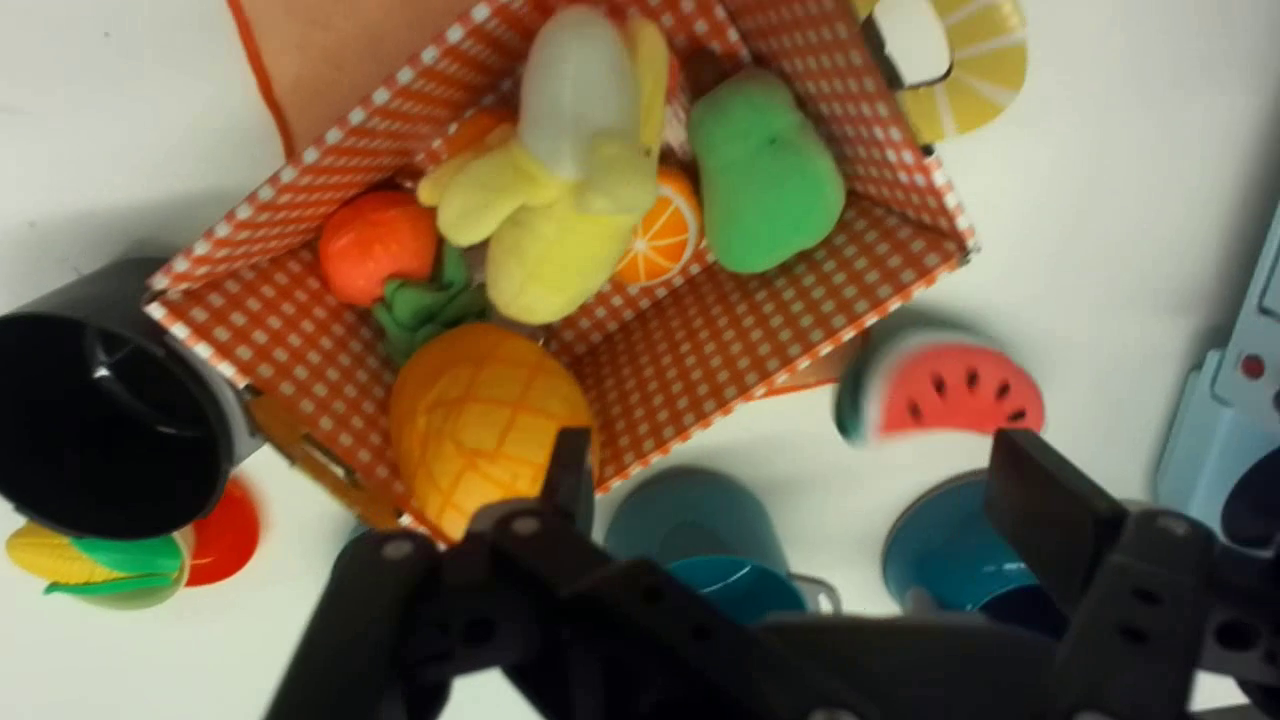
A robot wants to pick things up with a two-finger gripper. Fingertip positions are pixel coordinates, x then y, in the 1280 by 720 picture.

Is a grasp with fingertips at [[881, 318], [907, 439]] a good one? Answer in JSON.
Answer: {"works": true}

